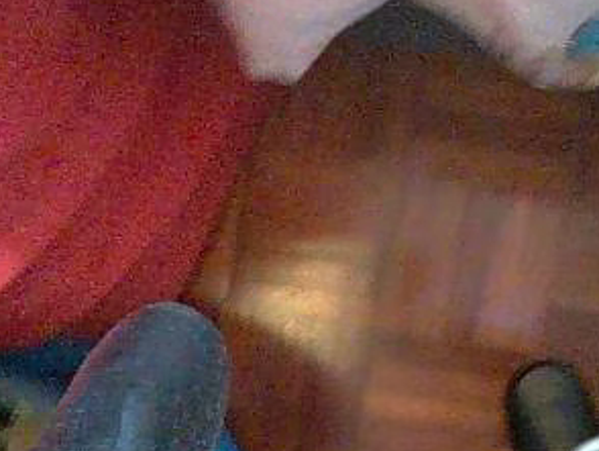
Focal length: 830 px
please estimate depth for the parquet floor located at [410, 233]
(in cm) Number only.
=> 62.9
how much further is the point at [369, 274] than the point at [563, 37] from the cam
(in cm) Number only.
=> 25.3
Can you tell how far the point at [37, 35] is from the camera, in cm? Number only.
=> 31.9
